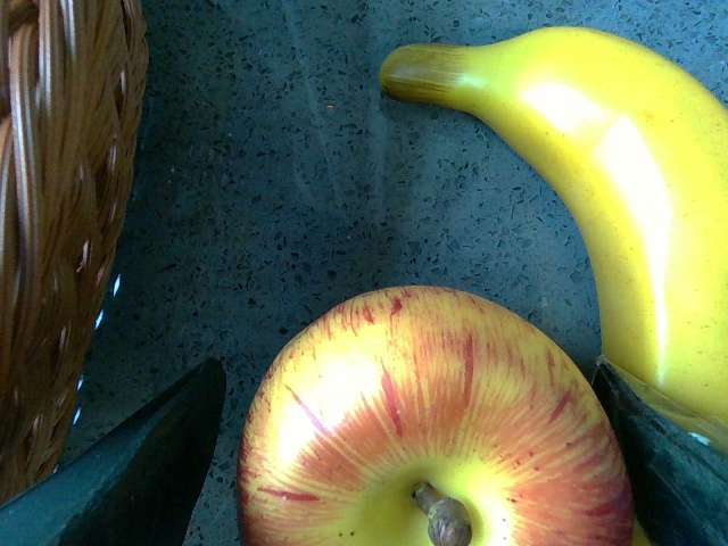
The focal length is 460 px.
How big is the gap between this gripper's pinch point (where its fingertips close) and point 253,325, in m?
0.053

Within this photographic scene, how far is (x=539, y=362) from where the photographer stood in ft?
0.238

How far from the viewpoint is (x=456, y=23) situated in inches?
5.68

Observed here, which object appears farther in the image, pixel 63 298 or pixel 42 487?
pixel 63 298

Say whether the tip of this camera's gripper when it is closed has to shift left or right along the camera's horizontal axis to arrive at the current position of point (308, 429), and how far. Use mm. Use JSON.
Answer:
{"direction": "left", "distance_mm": 17}

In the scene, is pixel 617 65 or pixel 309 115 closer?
pixel 617 65

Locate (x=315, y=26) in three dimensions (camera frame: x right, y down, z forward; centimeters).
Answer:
(-1.6, -8.2, 14.6)

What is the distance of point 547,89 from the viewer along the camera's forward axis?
112 mm

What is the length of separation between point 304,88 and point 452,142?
0.050 metres

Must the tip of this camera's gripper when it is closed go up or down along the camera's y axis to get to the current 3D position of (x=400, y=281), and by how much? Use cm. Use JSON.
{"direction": "up", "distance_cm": 2.1}

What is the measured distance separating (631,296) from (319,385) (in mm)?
77

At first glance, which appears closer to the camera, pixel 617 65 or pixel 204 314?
pixel 617 65

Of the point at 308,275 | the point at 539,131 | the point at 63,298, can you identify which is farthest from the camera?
the point at 308,275

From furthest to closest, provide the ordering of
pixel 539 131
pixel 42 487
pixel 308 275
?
pixel 308 275, pixel 539 131, pixel 42 487

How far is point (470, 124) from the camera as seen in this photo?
0.456ft

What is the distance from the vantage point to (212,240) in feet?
0.453

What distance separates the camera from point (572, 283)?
13.1 cm

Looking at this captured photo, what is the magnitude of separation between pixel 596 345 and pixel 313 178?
0.316 ft

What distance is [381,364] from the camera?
0.228 ft

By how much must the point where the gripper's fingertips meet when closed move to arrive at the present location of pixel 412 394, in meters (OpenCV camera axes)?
(-0.002, -0.004, -0.034)

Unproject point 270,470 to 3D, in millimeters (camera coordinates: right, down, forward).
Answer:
(-15, 30, 70)

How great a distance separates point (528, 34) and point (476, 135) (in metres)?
0.030

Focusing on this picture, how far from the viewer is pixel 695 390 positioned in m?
0.091

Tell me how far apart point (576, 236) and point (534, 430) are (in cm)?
8.3

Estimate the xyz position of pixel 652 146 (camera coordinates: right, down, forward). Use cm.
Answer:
(6.4, -2.9, 9.9)

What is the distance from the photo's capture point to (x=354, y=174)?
13.9cm

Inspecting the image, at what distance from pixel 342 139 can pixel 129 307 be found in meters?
0.083
